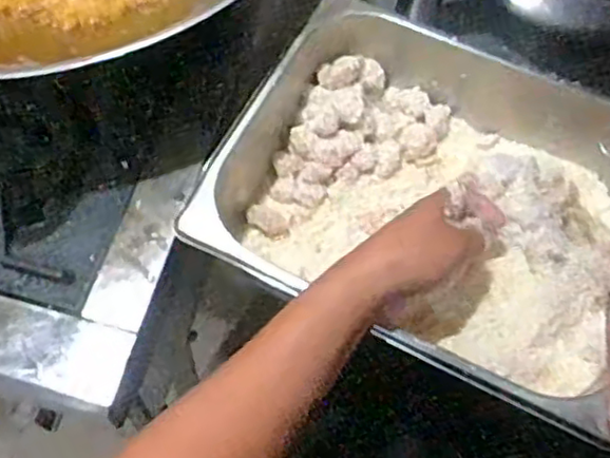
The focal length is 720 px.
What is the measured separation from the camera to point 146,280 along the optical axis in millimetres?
618

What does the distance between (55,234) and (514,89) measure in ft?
1.37

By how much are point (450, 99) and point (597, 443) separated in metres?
0.31

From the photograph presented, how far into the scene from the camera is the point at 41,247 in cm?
63.0

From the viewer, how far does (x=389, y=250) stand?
439 mm

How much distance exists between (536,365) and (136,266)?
330mm

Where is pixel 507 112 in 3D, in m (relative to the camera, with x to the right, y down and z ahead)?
(0.173, -0.101, 0.624)

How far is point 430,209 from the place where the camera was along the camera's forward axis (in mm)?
457

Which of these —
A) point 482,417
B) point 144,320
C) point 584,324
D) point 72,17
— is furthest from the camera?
point 72,17

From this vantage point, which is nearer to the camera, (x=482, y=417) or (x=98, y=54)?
(x=482, y=417)

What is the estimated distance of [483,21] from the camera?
73.9 cm

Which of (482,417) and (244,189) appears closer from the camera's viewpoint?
(482,417)

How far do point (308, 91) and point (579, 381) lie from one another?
0.32 meters

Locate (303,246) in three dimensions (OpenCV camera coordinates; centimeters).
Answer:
(-0.2, 1.4, 59.3)

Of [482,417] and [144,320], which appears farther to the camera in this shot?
[144,320]

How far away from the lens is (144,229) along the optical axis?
0.64 m

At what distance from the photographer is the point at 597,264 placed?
55.8cm

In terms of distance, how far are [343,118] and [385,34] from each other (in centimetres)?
8.7

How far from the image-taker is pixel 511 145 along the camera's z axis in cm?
63.8

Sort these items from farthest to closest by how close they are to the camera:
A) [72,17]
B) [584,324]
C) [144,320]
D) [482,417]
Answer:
1. [72,17]
2. [144,320]
3. [584,324]
4. [482,417]

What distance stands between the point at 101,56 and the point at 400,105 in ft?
0.92

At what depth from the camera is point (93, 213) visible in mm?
652

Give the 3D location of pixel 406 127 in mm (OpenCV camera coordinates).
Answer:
(89, -90, 634)
